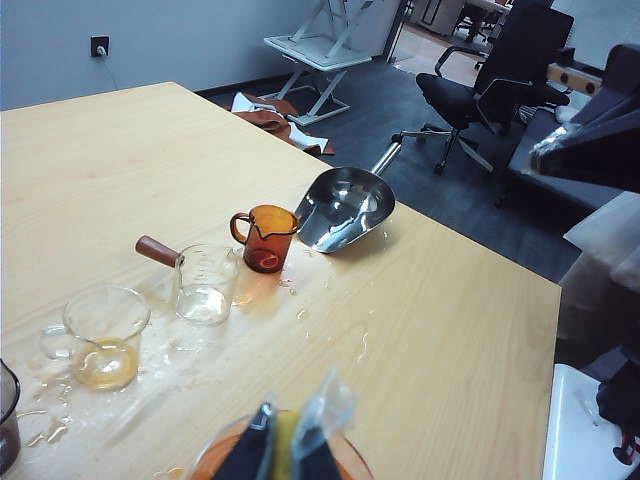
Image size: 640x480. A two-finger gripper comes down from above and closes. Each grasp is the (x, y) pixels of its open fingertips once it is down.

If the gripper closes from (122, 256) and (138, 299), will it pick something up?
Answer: No

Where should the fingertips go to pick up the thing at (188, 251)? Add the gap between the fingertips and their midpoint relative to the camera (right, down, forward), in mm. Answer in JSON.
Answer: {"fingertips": [[196, 240], [218, 277]], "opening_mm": 63, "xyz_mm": [-130, 18, 488]}

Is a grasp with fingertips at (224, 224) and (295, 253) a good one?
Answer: Yes

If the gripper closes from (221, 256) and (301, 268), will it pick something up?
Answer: No

